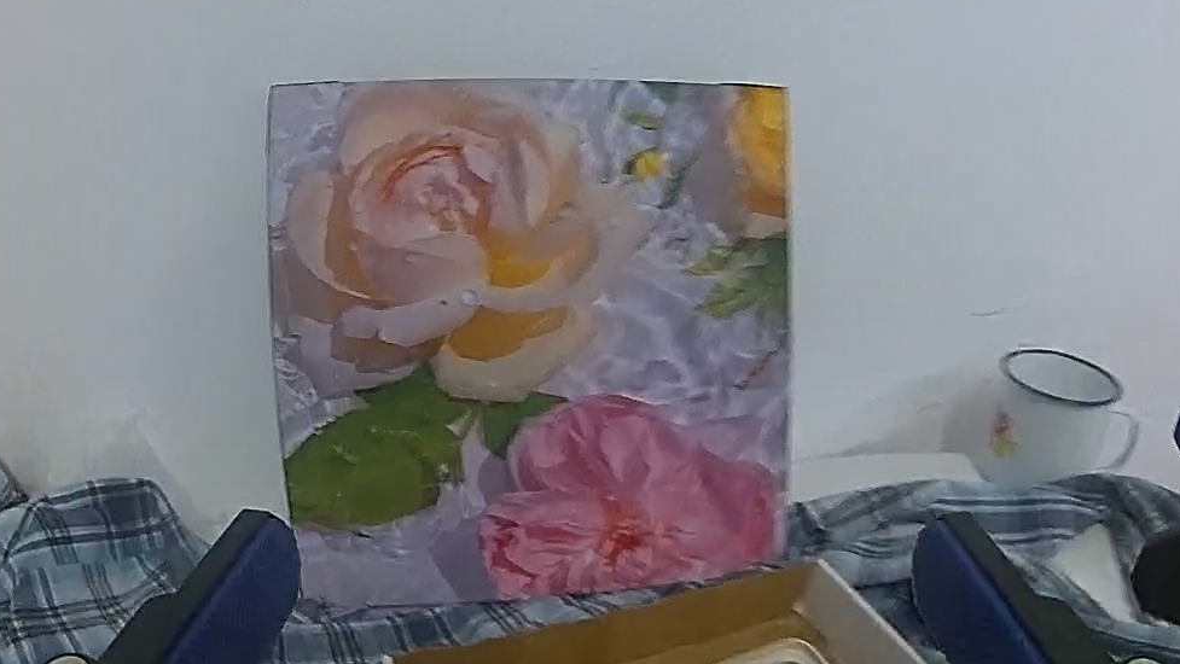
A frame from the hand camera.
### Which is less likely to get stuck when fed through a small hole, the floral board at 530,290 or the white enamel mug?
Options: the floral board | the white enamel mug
the white enamel mug

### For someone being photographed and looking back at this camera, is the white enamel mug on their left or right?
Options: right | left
left

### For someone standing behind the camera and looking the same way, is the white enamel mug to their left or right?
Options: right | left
right

